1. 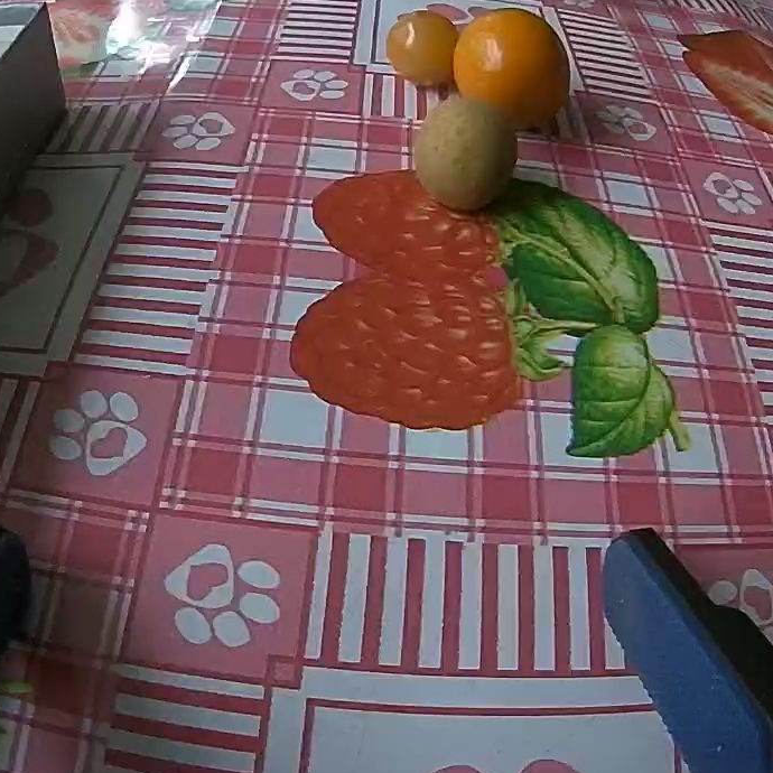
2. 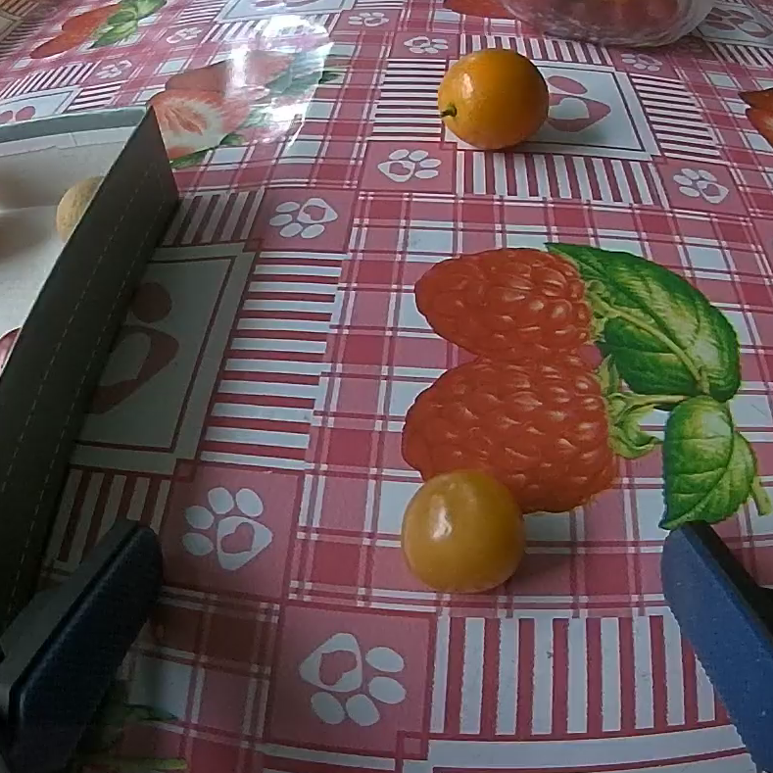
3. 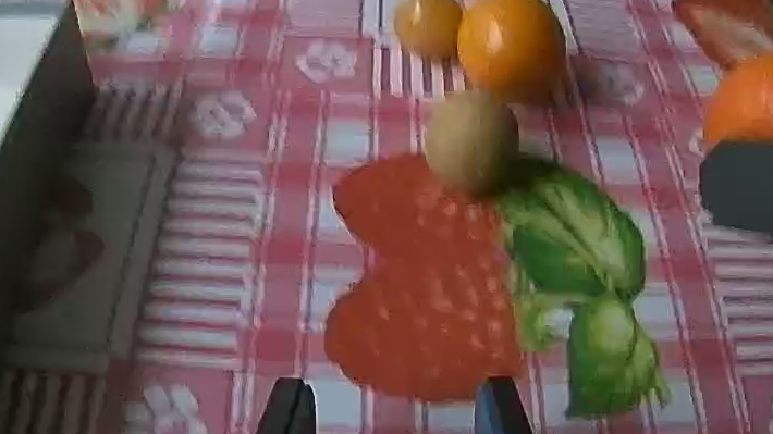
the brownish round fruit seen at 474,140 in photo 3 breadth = 0.025m.
